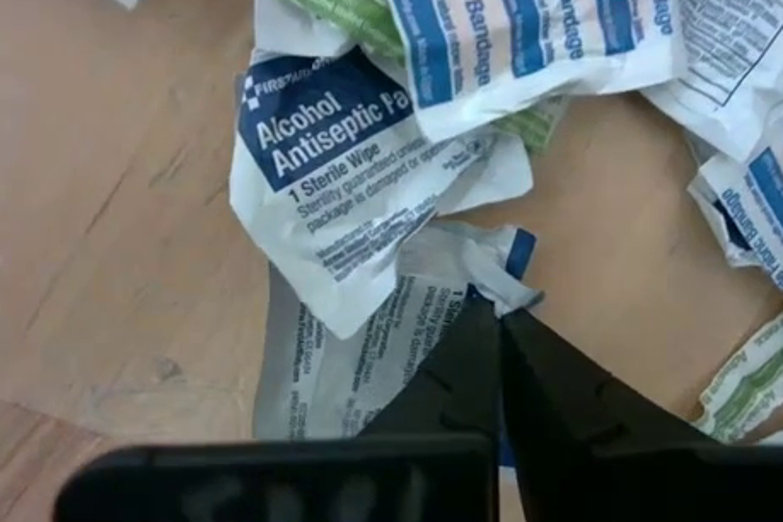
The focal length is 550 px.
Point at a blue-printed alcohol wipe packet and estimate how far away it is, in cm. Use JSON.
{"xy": [340, 176], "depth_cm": 9.2}
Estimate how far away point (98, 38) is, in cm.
8.3
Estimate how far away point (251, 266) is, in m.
0.098
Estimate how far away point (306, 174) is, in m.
0.090
